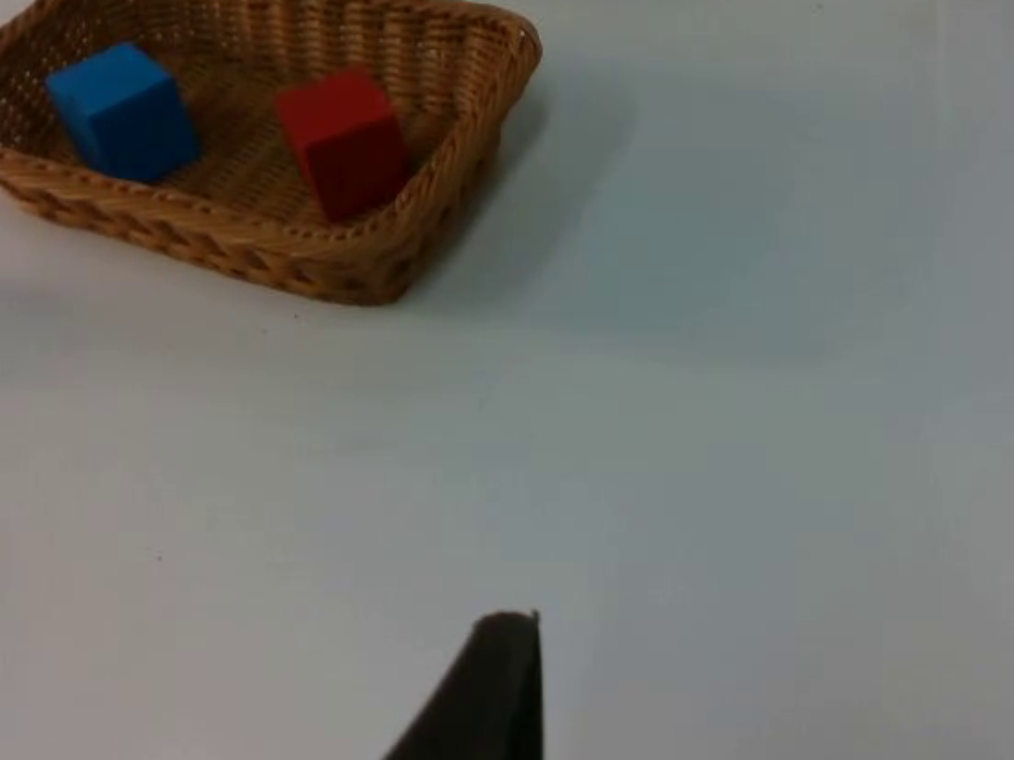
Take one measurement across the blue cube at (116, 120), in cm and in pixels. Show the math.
Physical span ≈ 6.2 cm
Edges: (73, 142), (177, 91)
Span in the image = sqrt((177 - 73)^2 + (142 - 91)^2) = 116 px
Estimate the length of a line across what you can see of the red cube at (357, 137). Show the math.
Physical span ≈ 5.1 cm
Edges: (298, 163), (396, 121)
Span in the image = sqrt((396 - 298)^2 + (163 - 121)^2) = 107 px
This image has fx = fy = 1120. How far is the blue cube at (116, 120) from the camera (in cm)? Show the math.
Distance from the camera = focal length * physical span / span in the image = 1120 * 6.2 / 116 = 59.9 cm
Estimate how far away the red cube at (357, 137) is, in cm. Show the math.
Distance from the camera = focal length * physical span / span in the image = 1120 * 5.1 / 107 = 53.4 cm
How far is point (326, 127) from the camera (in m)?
0.541
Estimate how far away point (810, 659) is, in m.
0.415
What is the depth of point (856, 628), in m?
0.422
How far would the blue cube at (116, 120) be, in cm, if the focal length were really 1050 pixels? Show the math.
Distance from the camera = focal length * physical span / span in the image = 1050 * 6.2 / 116 = 56.1 cm
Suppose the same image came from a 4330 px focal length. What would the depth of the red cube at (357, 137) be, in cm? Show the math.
Distance from the camera = focal length * physical span / span in the image = 4330 * 5.1 / 107 = 206.4 cm
